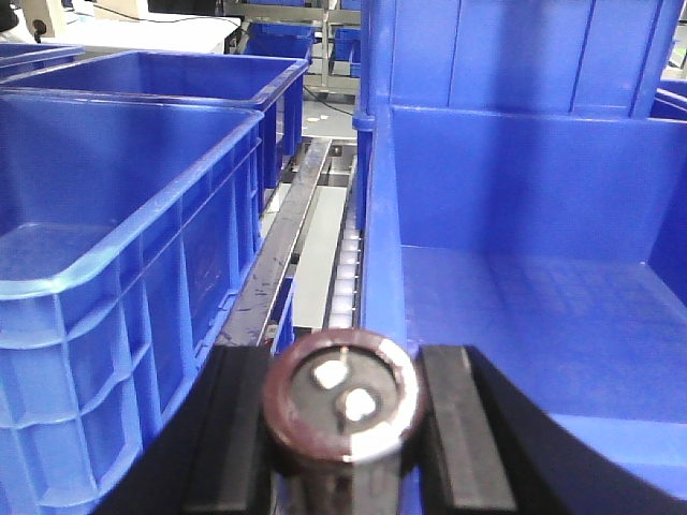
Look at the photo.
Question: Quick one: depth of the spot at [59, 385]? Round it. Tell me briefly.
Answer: Around 10 inches.

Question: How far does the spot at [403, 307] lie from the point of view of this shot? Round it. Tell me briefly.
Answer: It's roughly 9 inches from the lens.

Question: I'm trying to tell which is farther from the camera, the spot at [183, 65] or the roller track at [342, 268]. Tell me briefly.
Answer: The spot at [183, 65] is deeper.

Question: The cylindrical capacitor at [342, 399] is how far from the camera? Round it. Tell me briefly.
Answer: Somewhere near 4 inches.

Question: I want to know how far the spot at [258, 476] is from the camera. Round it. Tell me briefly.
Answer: Maybe 3 inches.

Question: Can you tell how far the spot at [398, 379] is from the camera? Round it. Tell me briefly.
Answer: The spot at [398, 379] sits about 4 inches away.

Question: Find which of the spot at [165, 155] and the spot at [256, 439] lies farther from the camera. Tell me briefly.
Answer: The spot at [165, 155], by depth.

